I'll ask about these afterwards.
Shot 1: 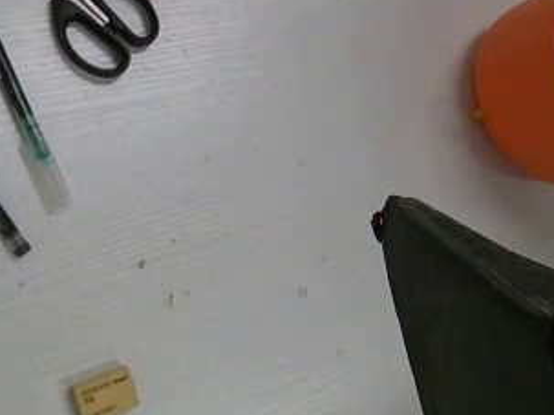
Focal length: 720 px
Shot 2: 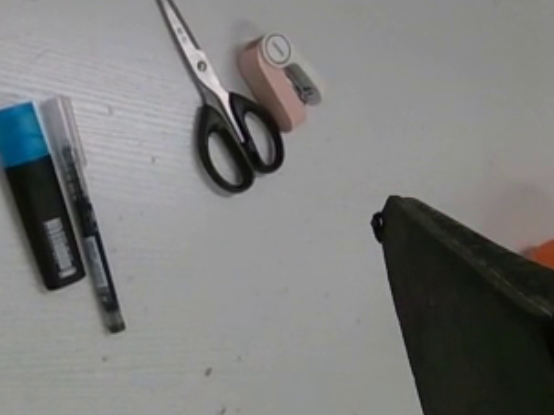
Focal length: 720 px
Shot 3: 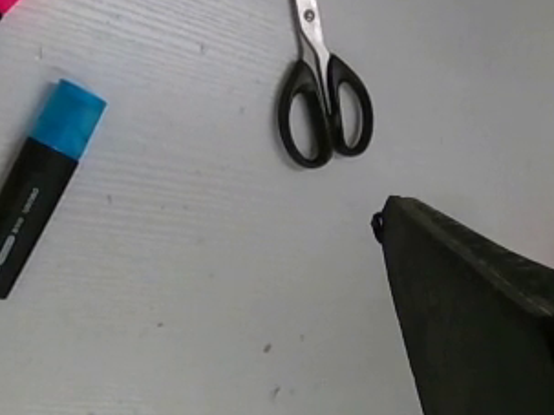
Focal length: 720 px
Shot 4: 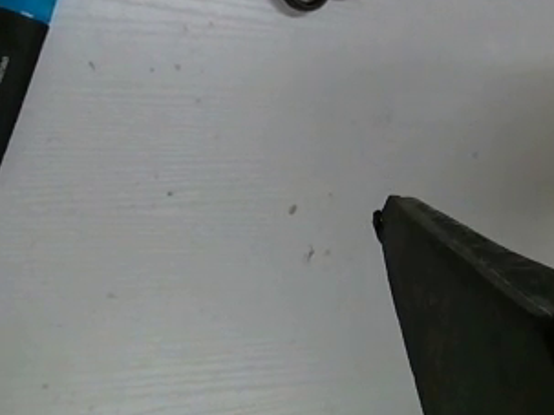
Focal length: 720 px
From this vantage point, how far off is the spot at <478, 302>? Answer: Approximately 107 mm
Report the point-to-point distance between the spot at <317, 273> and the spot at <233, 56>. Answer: Approximately 126 mm
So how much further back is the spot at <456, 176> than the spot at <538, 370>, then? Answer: Approximately 348 mm
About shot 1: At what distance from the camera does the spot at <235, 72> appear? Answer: Approximately 466 mm
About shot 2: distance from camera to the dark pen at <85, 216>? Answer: Approximately 404 mm
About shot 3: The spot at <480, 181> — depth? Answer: Approximately 500 mm
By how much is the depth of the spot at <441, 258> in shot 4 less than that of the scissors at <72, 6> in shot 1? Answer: 290 mm
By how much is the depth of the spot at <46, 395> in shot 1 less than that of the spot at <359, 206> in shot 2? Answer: 153 mm
